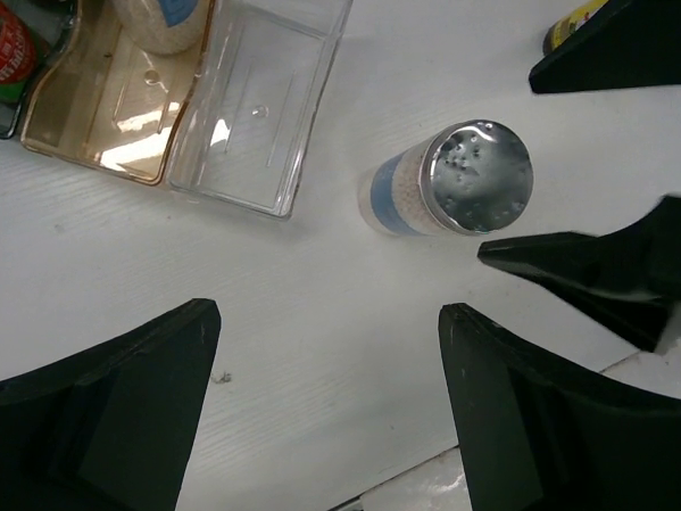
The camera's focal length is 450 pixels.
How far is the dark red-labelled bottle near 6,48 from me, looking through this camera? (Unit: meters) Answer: 0.242 m
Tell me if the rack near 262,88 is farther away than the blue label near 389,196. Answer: yes
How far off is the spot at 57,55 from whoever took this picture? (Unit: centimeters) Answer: 27.0 cm
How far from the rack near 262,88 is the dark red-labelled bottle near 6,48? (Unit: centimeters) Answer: 15.8 cm
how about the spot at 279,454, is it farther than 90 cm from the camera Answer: no
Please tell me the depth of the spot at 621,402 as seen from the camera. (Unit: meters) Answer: 0.066 m
